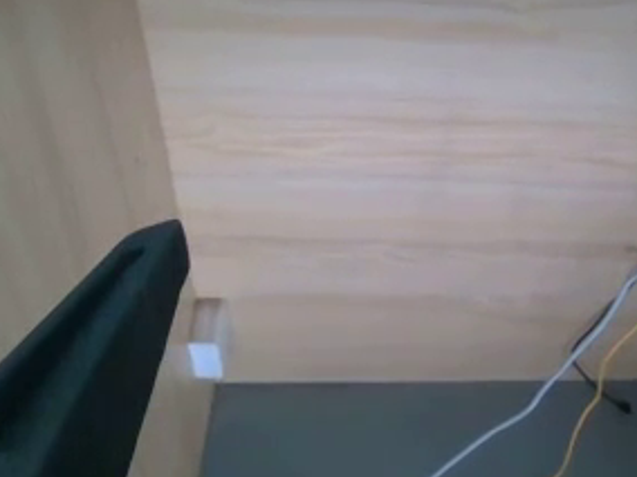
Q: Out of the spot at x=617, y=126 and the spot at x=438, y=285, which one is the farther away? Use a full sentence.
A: Ranking the spot at x=617, y=126 and the spot at x=438, y=285 by depth, the farther comes out as the spot at x=438, y=285.
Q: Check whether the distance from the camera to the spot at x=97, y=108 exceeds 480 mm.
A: yes
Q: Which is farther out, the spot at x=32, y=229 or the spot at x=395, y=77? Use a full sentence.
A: In terms of distance to the camera, between the spot at x=32, y=229 and the spot at x=395, y=77 the larger belongs to the spot at x=395, y=77.
